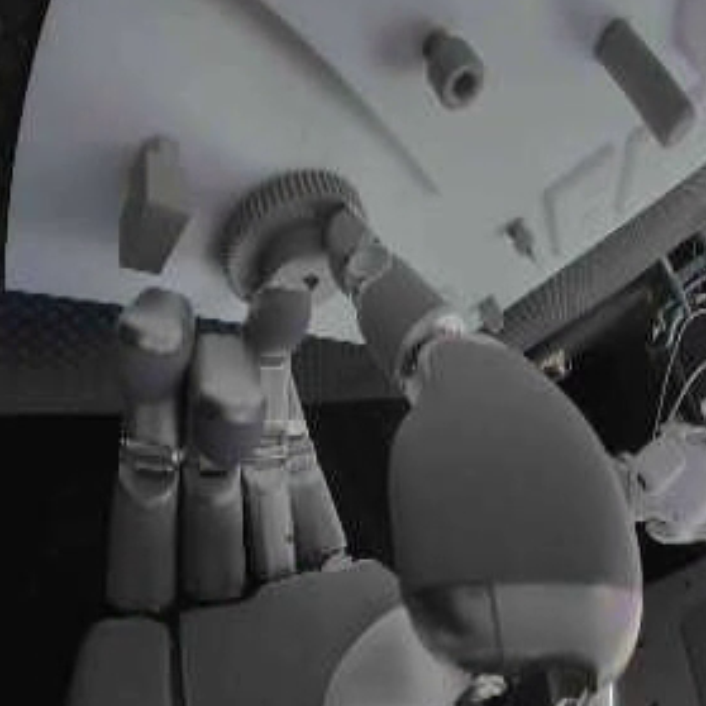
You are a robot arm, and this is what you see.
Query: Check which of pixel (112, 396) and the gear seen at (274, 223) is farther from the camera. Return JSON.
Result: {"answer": "pixel (112, 396)"}
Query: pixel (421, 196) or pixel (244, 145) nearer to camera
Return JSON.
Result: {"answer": "pixel (244, 145)"}
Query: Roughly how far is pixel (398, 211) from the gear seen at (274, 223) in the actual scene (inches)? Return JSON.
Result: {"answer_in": 2.5}
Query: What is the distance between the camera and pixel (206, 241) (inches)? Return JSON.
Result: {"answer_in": 4.8}
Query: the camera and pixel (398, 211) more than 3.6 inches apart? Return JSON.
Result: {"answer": true}
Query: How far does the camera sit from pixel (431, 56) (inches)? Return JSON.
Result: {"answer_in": 2.8}
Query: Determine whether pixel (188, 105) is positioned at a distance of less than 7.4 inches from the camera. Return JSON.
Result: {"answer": true}
